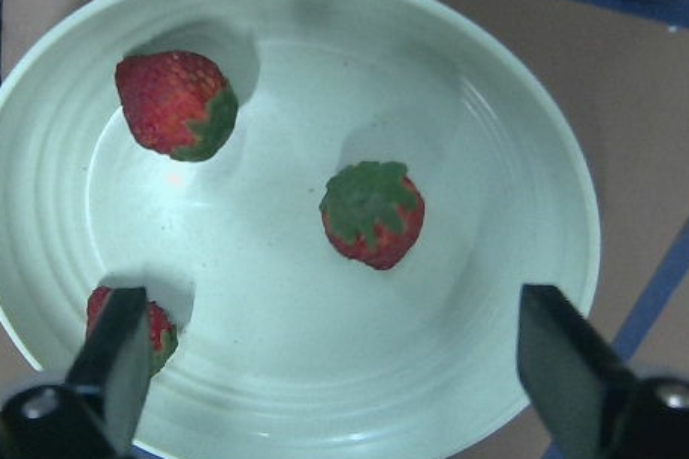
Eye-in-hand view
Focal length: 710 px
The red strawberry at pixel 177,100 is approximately 3.2 centimetres in width.
